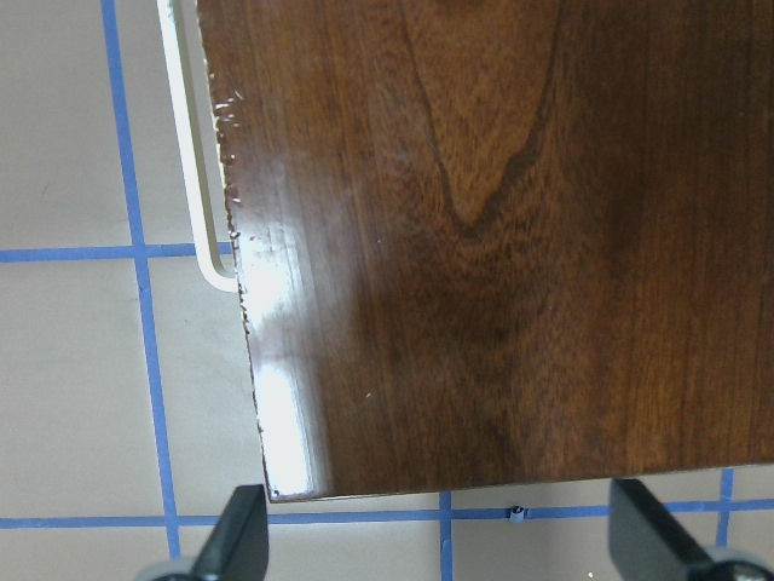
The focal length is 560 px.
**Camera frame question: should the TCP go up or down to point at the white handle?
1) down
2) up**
2)

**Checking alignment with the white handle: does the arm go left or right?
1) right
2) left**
2)

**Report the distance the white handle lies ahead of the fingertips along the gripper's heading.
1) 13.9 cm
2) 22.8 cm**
1)

